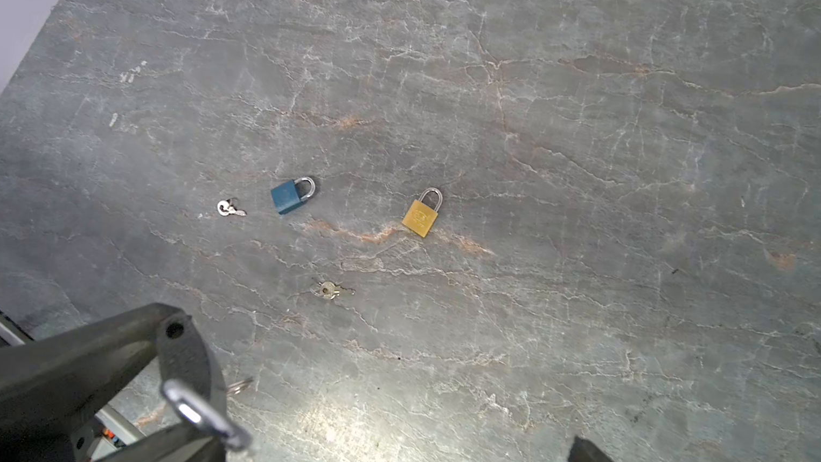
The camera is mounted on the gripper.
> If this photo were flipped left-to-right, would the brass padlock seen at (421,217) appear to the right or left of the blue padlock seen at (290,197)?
Left.
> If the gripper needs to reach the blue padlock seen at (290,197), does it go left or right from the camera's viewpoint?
Left.
